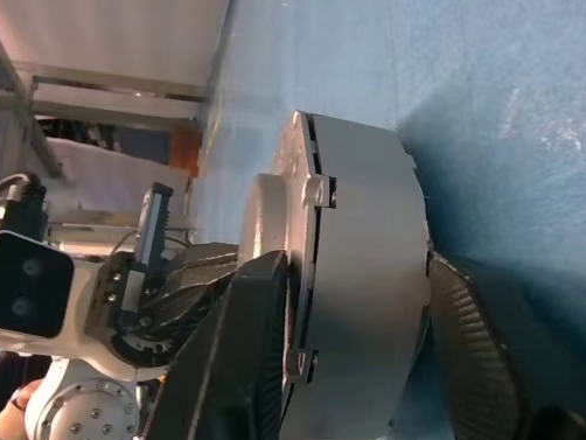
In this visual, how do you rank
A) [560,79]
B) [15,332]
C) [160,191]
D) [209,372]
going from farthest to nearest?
[160,191]
[15,332]
[560,79]
[209,372]

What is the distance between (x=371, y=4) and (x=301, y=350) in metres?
0.141

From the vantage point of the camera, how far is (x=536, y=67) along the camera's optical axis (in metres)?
0.091

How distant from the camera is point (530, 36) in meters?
0.093

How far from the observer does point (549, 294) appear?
85mm

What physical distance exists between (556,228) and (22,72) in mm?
1048

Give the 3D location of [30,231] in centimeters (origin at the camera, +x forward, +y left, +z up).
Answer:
(21.0, 11.8, -0.5)

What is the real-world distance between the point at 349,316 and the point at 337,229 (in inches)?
0.69

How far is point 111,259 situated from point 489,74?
0.174 m

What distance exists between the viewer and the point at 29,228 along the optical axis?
8.27 inches

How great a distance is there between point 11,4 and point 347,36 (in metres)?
0.811

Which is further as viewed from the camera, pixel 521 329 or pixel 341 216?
pixel 341 216

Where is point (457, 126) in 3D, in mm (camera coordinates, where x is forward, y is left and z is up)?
(116, -42, 24)

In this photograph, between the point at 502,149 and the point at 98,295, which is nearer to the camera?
the point at 502,149

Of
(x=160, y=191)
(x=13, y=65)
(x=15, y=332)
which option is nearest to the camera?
(x=15, y=332)

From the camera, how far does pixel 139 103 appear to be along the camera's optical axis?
3.197 feet

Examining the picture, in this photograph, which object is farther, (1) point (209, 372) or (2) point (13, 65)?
(2) point (13, 65)

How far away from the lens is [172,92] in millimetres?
936

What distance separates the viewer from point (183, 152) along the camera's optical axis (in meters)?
0.981

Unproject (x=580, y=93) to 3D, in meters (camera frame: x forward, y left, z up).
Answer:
(0.081, -0.052, 0.023)

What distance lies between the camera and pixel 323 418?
0.100 meters

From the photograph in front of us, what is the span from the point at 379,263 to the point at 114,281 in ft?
0.493

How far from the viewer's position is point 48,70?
2.960 feet
